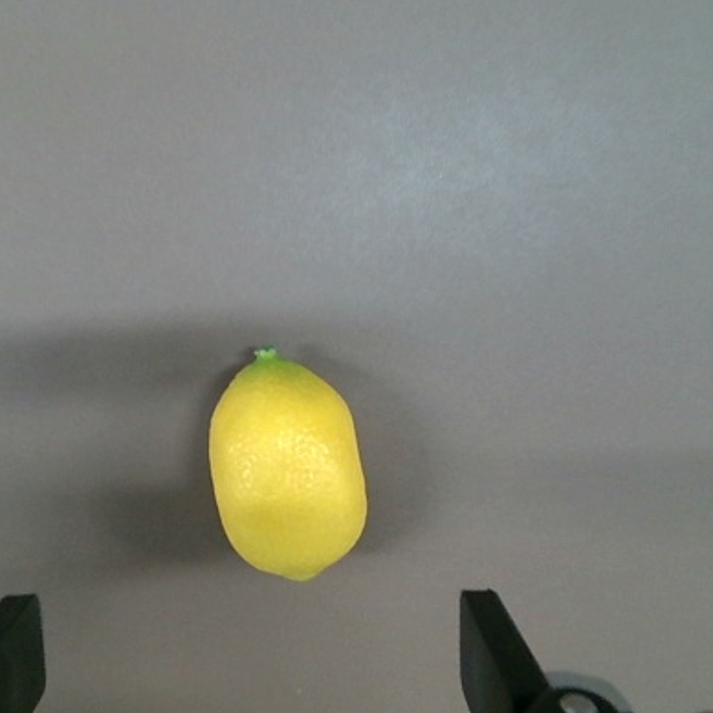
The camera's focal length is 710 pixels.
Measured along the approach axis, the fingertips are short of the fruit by 0.091 meters.
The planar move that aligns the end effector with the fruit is 0.008 meters to the right and 0.005 meters up.
